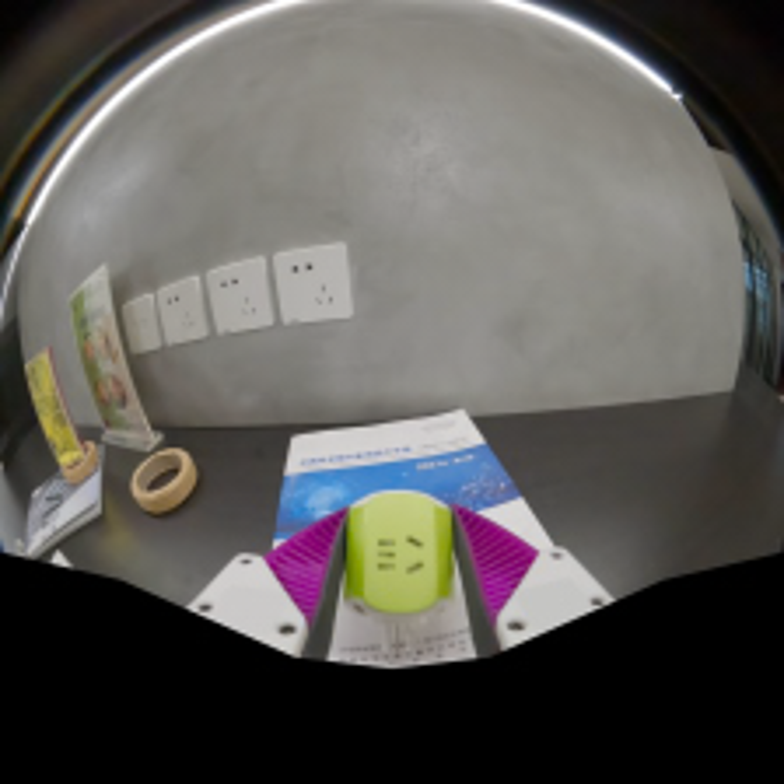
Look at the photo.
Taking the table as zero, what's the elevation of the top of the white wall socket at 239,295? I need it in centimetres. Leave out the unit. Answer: 22.0
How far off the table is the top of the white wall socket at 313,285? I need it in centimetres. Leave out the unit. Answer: 22.3
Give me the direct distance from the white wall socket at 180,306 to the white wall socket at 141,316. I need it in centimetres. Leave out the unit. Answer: 9.7
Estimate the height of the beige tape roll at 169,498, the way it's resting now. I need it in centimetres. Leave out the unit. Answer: 2.7
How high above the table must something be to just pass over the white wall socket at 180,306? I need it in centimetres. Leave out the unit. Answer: 22.4
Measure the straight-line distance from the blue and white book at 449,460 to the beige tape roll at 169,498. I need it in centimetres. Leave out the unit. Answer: 31.4
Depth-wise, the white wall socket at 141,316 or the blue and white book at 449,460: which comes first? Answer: blue and white book
